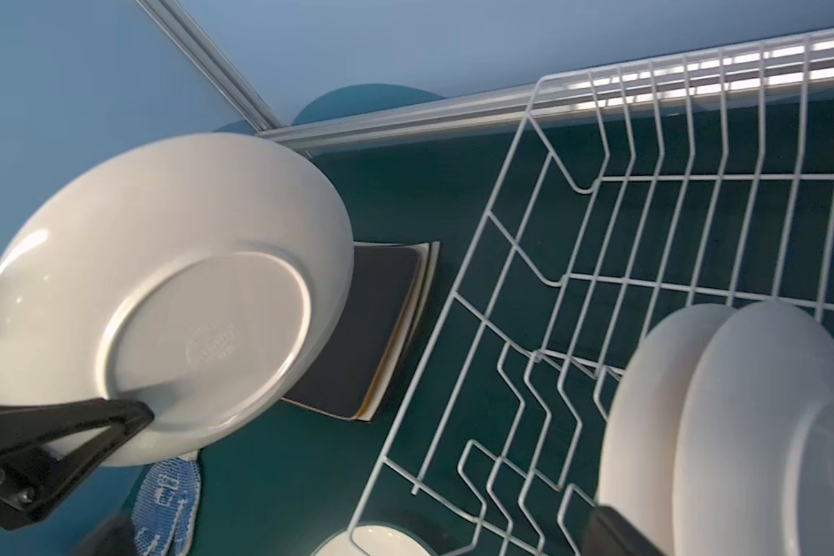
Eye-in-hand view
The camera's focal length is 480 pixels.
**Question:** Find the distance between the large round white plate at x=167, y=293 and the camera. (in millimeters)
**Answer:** The depth is 224 millimetres.

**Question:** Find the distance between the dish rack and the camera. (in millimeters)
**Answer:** The depth is 399 millimetres.

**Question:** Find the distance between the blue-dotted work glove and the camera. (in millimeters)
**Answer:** The depth is 658 millimetres.

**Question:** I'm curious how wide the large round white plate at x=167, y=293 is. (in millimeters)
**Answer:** 159 millimetres

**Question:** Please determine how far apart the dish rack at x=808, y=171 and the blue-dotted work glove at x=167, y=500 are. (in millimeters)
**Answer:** Roughly 779 millimetres.

